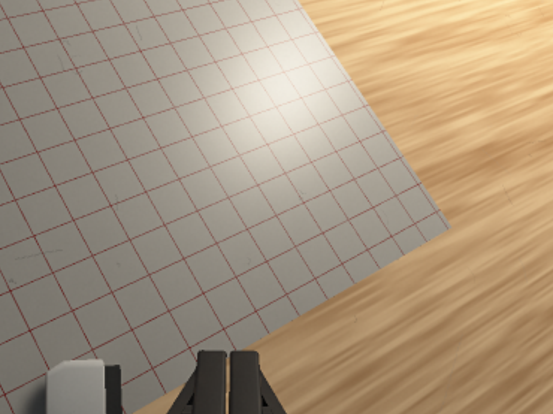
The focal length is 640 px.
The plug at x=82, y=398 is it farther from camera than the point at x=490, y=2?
no
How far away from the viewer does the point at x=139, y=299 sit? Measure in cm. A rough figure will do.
About 27 centimetres.
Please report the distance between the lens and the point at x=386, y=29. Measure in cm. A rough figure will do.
40 centimetres.
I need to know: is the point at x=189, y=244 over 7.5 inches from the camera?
yes
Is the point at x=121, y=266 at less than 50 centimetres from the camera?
yes
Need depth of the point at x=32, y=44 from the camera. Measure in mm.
Its depth is about 299 millimetres.
